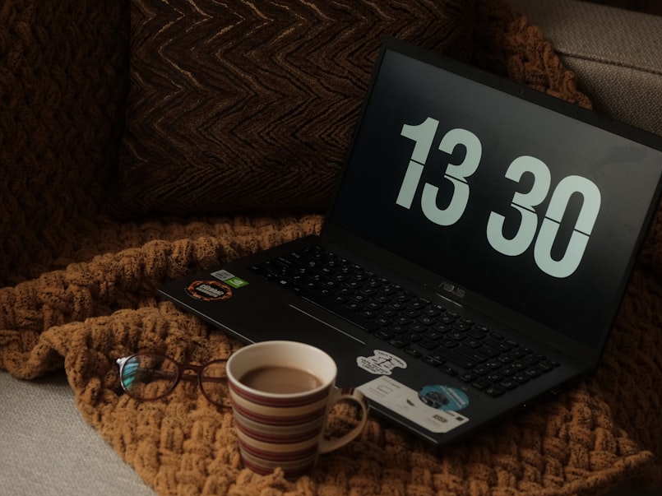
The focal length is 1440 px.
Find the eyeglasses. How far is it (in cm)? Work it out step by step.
Location: (168, 376)
Edge pixels: (118, 371), (226, 382)
Size in the image = √((226 − 118)² + (382 − 371)²) = 109 px
Real size ≈ 9.2 cm
Depth = focal length × real size ÷ size in the image = 1440 × 9.2 ÷ 109 = 121.5 cm
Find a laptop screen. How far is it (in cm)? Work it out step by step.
Location: (502, 191)
Edge pixels: (358, 127), (635, 252)
Size in the image = √((635 − 358)² + (252 − 127)²) = 304 px
Real size ≈ 27.1 cm
Depth = focal length × real size ÷ size in the image = 1440 × 27.1 ÷ 304 = 128.4 cm
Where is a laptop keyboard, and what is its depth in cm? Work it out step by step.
Location: (407, 320)
Edge pixels: (259, 263), (543, 374)
Size in the image = √((543 − 259)² + (374 − 263)²) = 305 px
Real size ≈ 26.9 cm
Depth = focal length × real size ÷ size in the image = 1440 × 26.9 ÷ 305 = 127.0 cm
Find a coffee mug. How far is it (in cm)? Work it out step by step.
Location: (286, 405)
Edge pixels: (271, 340), (303, 474)
Size in the image = √((303 − 271)² + (474 − 340)²) = 138 px
Real size ≈ 10.5 cm
Depth = focal length × real size ÷ size in the image = 1440 × 10.5 ÷ 138 = 109.6 cm
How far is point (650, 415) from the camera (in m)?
1.280
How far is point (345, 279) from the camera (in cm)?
133.1
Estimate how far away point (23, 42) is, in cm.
131.7
